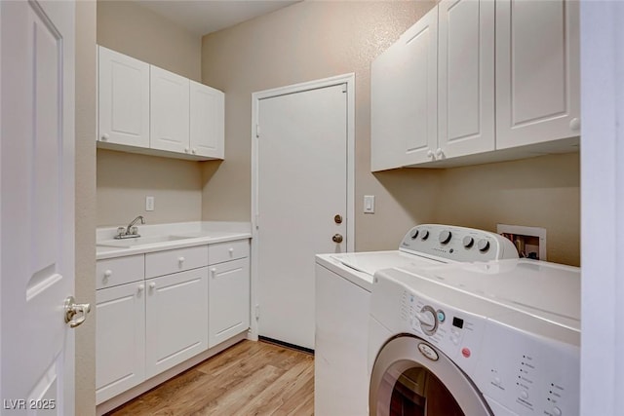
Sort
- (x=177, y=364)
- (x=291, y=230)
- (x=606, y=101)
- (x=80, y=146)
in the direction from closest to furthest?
(x=606, y=101), (x=80, y=146), (x=177, y=364), (x=291, y=230)

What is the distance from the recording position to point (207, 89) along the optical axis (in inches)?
107

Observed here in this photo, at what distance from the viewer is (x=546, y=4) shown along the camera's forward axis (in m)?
0.98

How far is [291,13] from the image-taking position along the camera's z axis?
2.56m

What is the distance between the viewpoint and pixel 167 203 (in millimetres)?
2766

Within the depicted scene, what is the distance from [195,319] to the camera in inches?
87.7

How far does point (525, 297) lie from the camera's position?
2.35 ft

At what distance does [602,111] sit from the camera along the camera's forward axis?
312 millimetres

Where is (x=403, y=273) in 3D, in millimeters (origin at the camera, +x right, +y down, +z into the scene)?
(277, 198, 960)

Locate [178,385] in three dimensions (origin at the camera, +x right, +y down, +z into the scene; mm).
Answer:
(-860, 1147, 2045)

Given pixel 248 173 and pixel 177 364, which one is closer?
pixel 177 364

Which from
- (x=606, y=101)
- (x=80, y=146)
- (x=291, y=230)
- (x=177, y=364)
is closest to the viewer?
(x=606, y=101)

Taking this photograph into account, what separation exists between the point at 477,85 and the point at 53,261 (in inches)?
58.4

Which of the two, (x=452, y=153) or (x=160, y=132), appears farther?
(x=160, y=132)

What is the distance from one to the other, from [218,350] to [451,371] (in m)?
2.24

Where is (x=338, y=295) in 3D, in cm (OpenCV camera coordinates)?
(12, 38, 136)

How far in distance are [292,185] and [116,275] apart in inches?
53.2

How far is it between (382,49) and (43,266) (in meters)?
2.22

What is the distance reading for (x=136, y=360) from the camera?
1864 millimetres

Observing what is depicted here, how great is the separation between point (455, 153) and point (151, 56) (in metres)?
2.54

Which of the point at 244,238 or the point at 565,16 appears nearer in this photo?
the point at 565,16

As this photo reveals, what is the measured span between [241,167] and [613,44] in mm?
2675

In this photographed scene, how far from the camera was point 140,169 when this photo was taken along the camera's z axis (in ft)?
8.41
